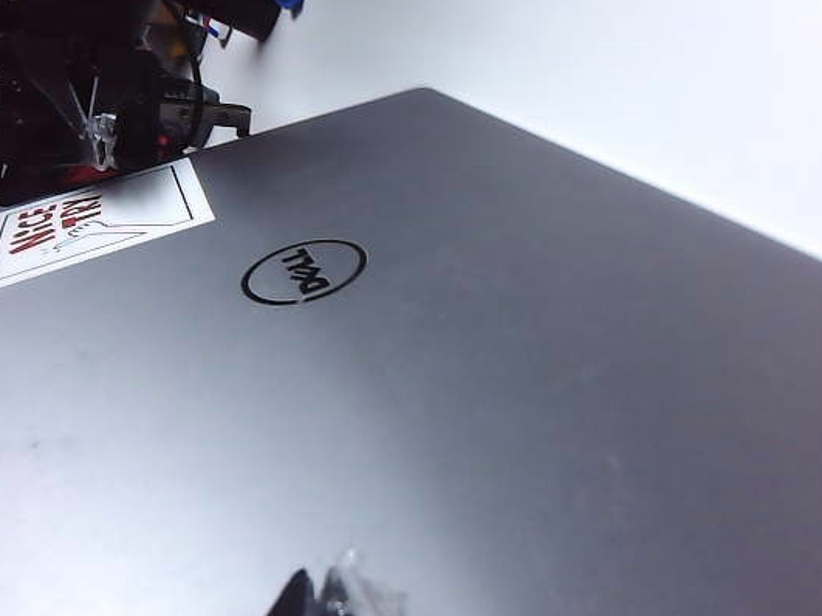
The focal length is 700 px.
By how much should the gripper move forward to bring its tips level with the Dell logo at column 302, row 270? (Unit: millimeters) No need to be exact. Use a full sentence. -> For the fingertips to be even with the Dell logo at column 302, row 270, the arm must advance 143 mm.
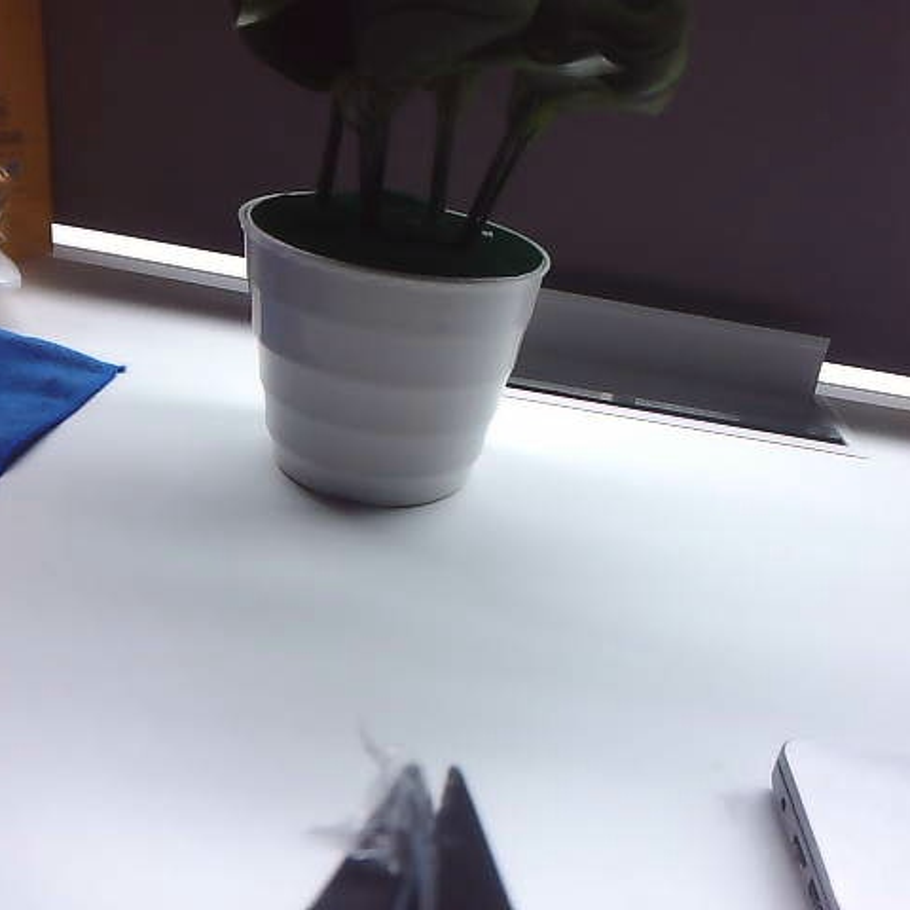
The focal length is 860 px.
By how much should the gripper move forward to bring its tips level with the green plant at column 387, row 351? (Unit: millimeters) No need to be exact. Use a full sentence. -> For the fingertips to be even with the green plant at column 387, row 351, the arm must advance 300 mm.
